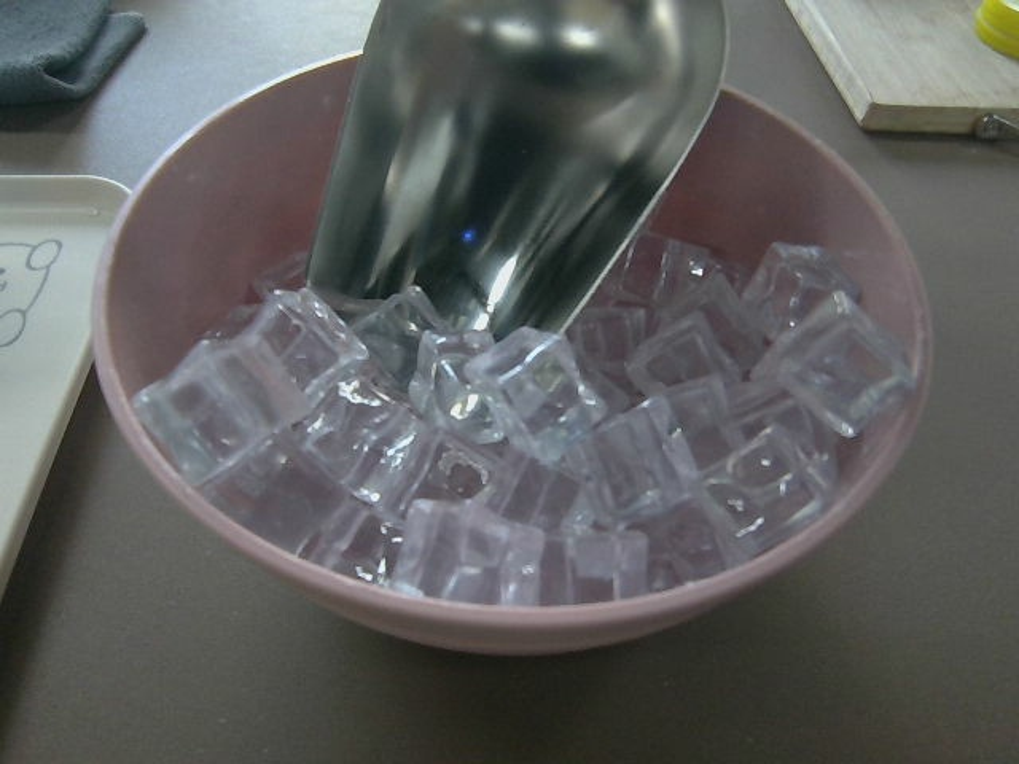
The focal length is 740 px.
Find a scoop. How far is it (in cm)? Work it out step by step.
Pixel: (518, 131)
Endpoints: (347, 114), (670, 181)
Apparent size = √((670 − 347)² + (181 − 114)²) = 330 px
Physical size ≈ 9.4 cm
Distance from the camera = focal length × physical size ÷ apparent size = 740 × 9.4 ÷ 330 = 21.1 cm
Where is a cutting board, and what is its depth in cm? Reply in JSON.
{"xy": [908, 62], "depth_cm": 41.0}
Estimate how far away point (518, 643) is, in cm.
15.0
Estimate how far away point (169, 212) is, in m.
0.20
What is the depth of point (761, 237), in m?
0.24
